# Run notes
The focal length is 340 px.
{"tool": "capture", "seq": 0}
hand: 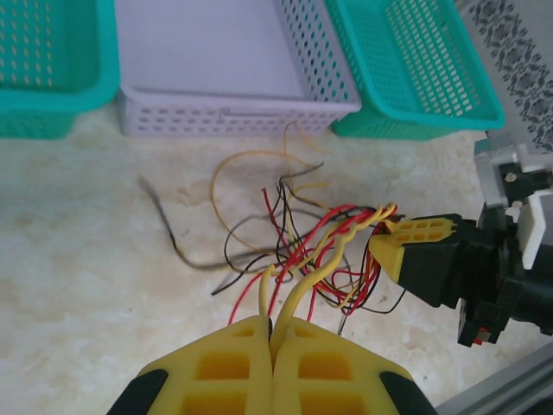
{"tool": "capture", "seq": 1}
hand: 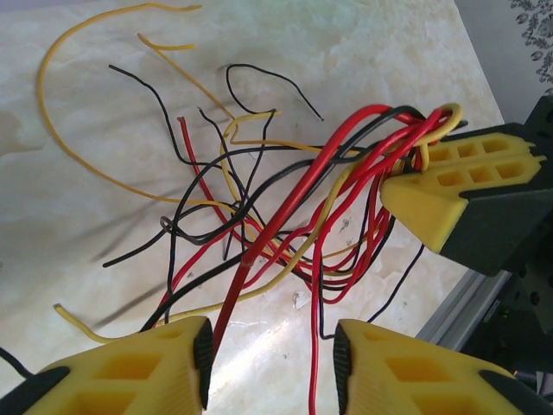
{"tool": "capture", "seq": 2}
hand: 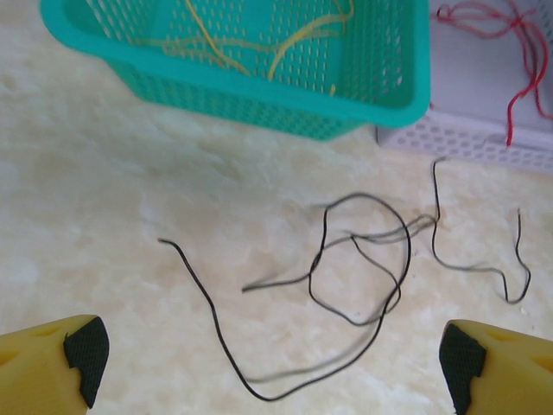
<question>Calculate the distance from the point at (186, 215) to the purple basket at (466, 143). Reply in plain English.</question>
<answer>As the crow flies, the point at (186, 215) to the purple basket at (466, 143) is 26.9 centimetres.</answer>
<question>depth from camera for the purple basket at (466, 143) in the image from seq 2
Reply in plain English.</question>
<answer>The estimated depth of the purple basket at (466, 143) in the image from seq 2 from the camera is 32.0 centimetres.</answer>
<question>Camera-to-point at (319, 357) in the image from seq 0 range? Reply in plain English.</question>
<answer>The point at (319, 357) in the image from seq 0 appears at a camera distance of 7.3 centimetres.</answer>
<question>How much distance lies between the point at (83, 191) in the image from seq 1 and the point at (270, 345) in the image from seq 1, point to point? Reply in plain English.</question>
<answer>distance from the point at (83, 191) in the image from seq 1 to the point at (270, 345) in the image from seq 1 is roughly 15.6 centimetres</answer>
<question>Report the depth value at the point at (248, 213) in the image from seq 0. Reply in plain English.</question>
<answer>Along the camera's viewing axis, the point at (248, 213) in the image from seq 0 is 36.3 centimetres out.</answer>
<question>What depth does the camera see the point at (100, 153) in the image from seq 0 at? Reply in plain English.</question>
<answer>Looking through the camera, the point at (100, 153) in the image from seq 0 is about 31.6 centimetres away.</answer>
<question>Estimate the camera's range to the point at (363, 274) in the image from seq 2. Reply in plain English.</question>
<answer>The point at (363, 274) in the image from seq 2 is at a depth of 30.8 centimetres.</answer>
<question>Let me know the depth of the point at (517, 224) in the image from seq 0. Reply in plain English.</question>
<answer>The point at (517, 224) in the image from seq 0 sits 23.2 centimetres from the camera.</answer>
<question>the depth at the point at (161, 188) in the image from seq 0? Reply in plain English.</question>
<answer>From the lens, the point at (161, 188) in the image from seq 0 is about 33.0 centimetres away.</answer>
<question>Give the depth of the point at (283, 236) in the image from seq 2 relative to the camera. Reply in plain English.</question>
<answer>The point at (283, 236) in the image from seq 2 sits 30.2 centimetres from the camera.</answer>
